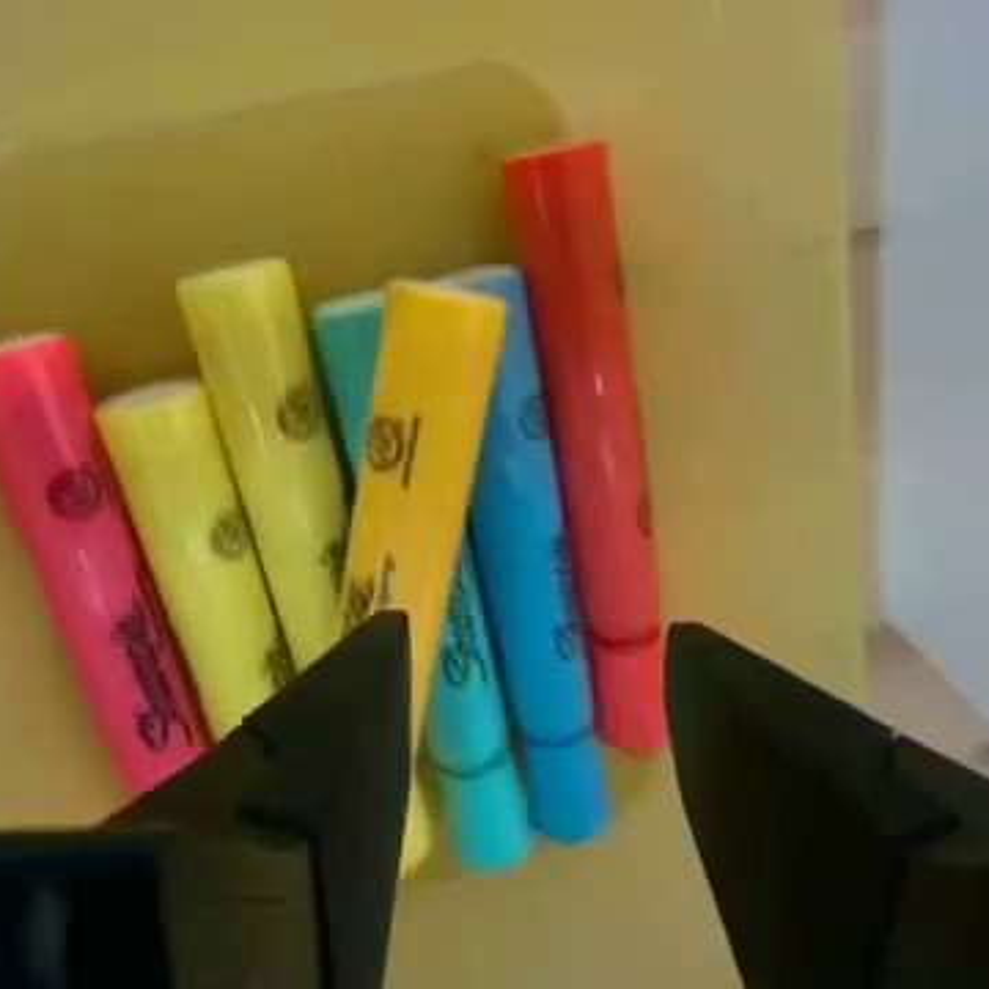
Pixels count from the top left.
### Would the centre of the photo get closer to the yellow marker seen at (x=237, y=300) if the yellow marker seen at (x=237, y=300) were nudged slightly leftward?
no

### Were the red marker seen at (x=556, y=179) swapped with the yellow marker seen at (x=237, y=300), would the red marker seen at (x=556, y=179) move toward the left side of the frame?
yes

